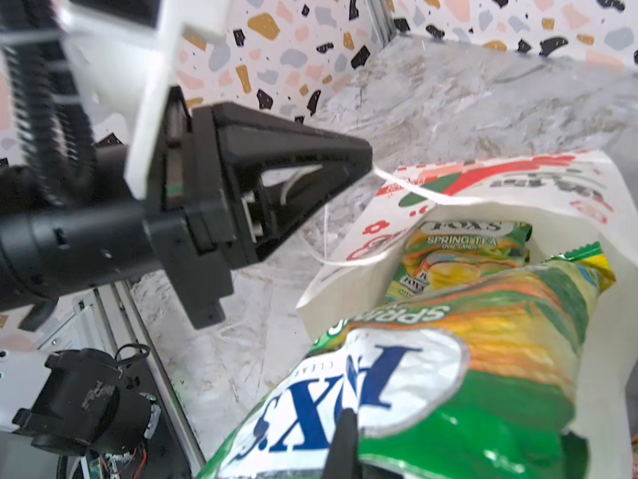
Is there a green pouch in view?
yes
